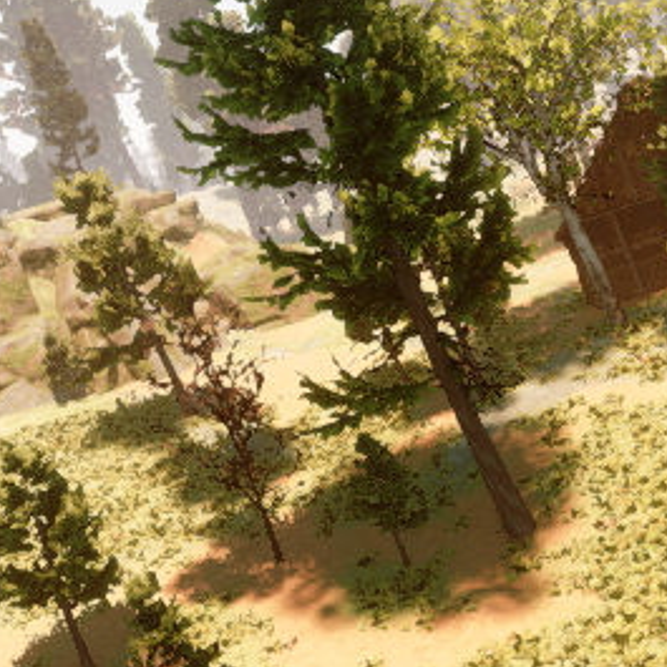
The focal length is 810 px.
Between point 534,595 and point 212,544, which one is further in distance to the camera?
point 212,544

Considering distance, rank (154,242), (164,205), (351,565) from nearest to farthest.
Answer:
(351,565), (154,242), (164,205)

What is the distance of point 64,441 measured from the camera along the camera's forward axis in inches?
1392

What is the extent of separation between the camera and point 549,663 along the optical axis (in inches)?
676

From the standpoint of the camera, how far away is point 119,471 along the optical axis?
107 ft

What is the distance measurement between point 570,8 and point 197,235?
4438 cm

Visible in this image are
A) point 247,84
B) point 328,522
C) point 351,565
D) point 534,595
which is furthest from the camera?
point 328,522

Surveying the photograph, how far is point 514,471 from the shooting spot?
24215mm

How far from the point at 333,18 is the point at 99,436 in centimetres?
2354

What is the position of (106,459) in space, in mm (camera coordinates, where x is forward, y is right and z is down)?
(33671, -8985, 4683)

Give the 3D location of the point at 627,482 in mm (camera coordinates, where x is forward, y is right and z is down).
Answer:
(21057, 7494, 3563)

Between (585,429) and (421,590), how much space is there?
6963 mm

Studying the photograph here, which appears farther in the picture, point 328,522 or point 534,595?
point 328,522

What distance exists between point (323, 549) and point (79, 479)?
1212 centimetres

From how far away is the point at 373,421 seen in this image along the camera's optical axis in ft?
102

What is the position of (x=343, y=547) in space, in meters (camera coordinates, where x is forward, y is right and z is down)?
(24.84, 0.35, 5.98)

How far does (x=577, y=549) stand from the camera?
65.4ft

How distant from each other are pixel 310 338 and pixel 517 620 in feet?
92.0

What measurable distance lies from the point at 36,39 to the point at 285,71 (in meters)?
57.9

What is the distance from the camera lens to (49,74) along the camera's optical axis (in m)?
65.2

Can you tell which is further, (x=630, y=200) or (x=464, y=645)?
(x=630, y=200)

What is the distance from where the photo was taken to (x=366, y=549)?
24277mm

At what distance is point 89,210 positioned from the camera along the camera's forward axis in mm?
32808
